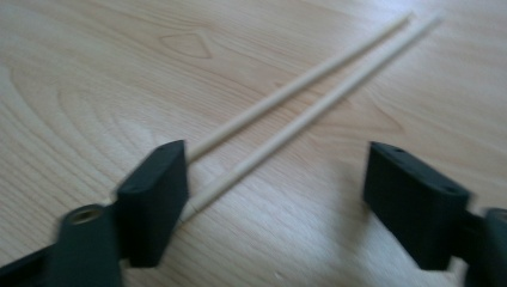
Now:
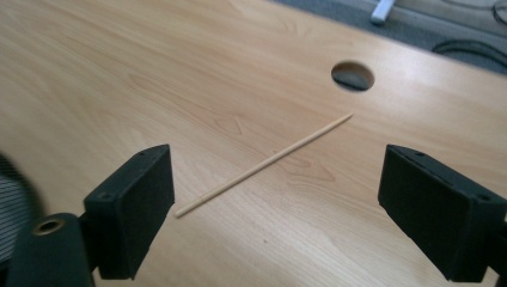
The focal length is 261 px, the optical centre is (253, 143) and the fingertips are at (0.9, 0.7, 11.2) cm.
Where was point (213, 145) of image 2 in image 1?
[155, 81]
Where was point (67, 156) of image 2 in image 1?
out of view
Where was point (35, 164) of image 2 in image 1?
out of view
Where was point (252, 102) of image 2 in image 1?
[229, 4]
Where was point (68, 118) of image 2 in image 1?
out of view
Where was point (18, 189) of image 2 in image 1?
out of view
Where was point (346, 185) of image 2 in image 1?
[426, 139]
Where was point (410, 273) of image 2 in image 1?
out of view
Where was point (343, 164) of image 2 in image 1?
[413, 99]
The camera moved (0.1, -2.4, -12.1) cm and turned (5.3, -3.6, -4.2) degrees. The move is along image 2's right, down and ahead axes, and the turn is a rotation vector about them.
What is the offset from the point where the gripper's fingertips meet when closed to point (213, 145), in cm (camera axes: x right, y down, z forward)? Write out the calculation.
Same point in image 1: (155, 81)
Lens distortion: small
Corrected for the turn = (155, 81) rotated by (-5.3, 3.6, 4.2) degrees = (179, 101)
Parallax in y = 101 - 145 = -44 px
Pixels from centre = 101 - 143 = -42 px
Depth = (focal length · move down - pixels from centre · move ahead) / parallax = (261 · (-2.4) - (-42) · (-12.1)) / (-44) = (-626.4 - 508.2) / (-44) = -1134.6 / (-44) = 25.8 cm
Right of the camera = (x - centre x) · depth / focal length = (213 - 253) · 25.8 / 261 = -4.0 cm
Down from the camera = (y - centre y) · depth / focal length = (145 - 143) · 25.8 / 261 = 0.2 cm
Offset = (right, down, depth) - fingertips = (-4.0, 0.2, 25.8) - (0.9, 0.7, 11.2) = (-4.9, -0.5, 14.6) cm
Between the fingers? no
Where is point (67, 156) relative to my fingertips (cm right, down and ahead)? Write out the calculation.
Same point in image 1: out of view, so can't triangulate
Estimated depth ≈ 24.7 cm
Right of the camera ≈ -17.8 cm
Down from the camera ≈ 1.2 cm
Offset = (right, down, depth) - fingertips = (-17.8, 1.2, 24.7) - (0.9, 0.7, 11.2) = (-18.7, 0.5, 13.5) cm
Between the fingers? no
